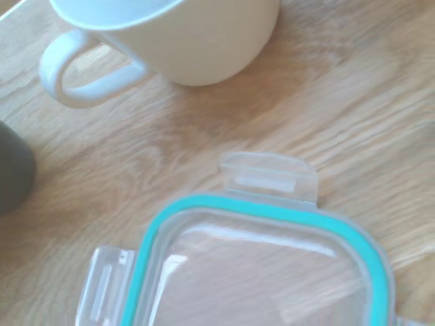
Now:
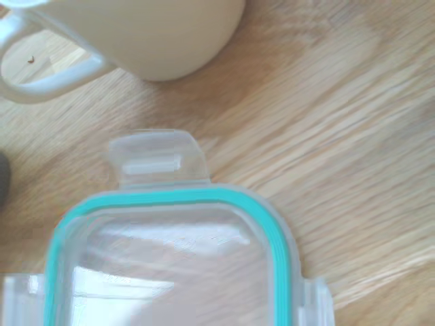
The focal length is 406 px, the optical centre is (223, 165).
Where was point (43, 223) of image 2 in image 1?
[73, 212]
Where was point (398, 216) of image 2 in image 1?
[414, 214]
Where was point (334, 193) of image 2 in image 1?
[359, 193]
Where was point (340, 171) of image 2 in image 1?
[364, 174]
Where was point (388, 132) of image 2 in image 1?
[405, 143]
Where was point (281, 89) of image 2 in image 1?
[309, 100]
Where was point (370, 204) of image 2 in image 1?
[390, 203]
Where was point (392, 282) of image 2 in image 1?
[409, 268]
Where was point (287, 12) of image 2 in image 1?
[314, 31]
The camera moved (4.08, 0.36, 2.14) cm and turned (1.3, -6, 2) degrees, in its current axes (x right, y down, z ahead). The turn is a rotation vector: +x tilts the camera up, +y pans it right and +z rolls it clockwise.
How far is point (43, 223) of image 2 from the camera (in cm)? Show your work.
In image 1: (73, 212)
Lens distortion: small
Without the rotation = (73, 212) rotated by (-1.3, 6, -2) degrees = (121, 224)
Parallax in x = 121 − 43 = 78 px
Pixels from centre = 121 − 223 = -102 px
Depth = (focal length × move right − pixels from centre × move ahead) / parallax = (406 × 4.08 − (-102) × 2.14) / 78 = (1656.48 − (-218.28)) / 78 = 1874.76 / 78 = 24.0 cm
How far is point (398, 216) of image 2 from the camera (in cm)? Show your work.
In image 1: (414, 214)
Lens distortion: small
Without the rotation = (414, 214) rotated by (-1.3, 6, -2) degrees = (471, 219)
Parallax in x = 471 − 398 = 73 px
Pixels from centre = 471 − 223 = 248 px
Depth = (focal length × move right − pixels from centre × move ahead) / parallax = (406 × 4.08 − 248 × 2.14) / 73 = (1656.48 − 530.72) / 73 = 1125.76 / 73 = 15.4 cm
